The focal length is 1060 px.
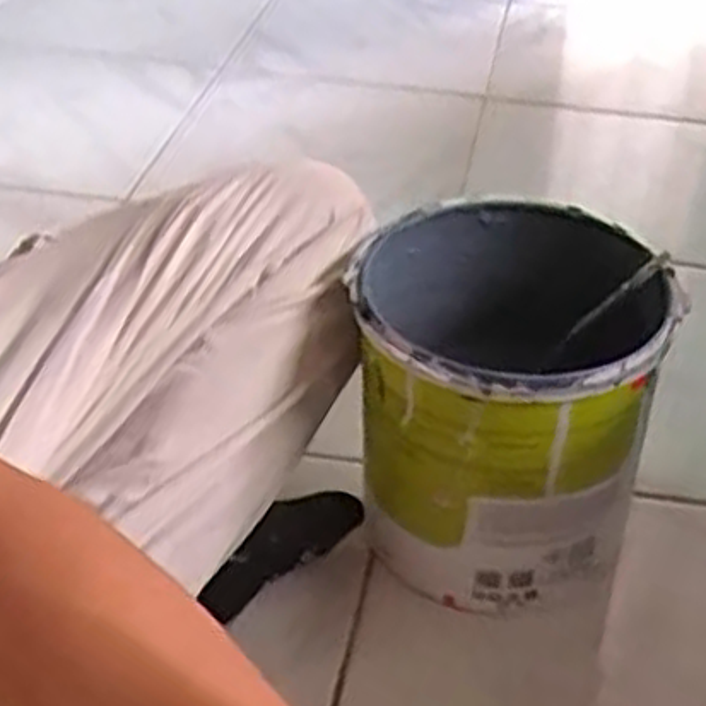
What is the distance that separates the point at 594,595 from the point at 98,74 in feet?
3.030

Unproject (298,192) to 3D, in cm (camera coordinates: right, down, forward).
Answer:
(-3.1, -9.5, 65.0)

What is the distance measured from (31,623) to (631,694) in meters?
0.396

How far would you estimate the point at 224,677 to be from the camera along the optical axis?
31.3 cm

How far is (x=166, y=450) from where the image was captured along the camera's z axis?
55.8 cm

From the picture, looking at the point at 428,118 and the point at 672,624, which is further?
the point at 428,118

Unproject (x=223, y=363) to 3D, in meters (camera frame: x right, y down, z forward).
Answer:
(-0.068, 0.006, 0.587)

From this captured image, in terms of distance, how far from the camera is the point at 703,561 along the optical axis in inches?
26.64

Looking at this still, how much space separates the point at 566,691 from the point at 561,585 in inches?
2.46

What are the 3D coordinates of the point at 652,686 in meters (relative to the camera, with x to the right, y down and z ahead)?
(0.175, 0.196, 0.601)

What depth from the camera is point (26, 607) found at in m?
0.328

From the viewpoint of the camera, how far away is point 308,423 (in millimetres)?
629

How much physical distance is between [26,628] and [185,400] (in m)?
0.253

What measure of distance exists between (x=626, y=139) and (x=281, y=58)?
1.451ft

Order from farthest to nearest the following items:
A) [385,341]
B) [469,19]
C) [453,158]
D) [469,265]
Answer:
1. [469,19]
2. [453,158]
3. [469,265]
4. [385,341]

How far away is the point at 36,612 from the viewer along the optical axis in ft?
1.070

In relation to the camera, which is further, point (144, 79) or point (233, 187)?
point (144, 79)

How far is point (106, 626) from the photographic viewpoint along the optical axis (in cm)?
31.9

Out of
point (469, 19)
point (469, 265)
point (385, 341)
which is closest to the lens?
point (385, 341)

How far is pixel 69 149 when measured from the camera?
1.303 meters

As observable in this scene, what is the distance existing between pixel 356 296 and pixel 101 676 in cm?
31.3

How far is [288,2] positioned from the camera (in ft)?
4.849

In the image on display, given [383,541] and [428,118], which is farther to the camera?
[428,118]
